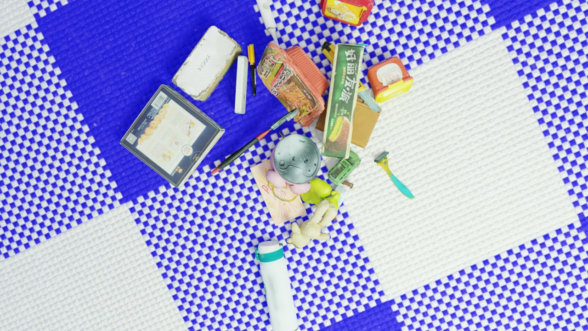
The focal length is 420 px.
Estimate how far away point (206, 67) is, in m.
0.970
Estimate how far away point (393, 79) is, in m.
0.934
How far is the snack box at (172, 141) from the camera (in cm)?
102.5
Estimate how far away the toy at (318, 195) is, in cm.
101.8
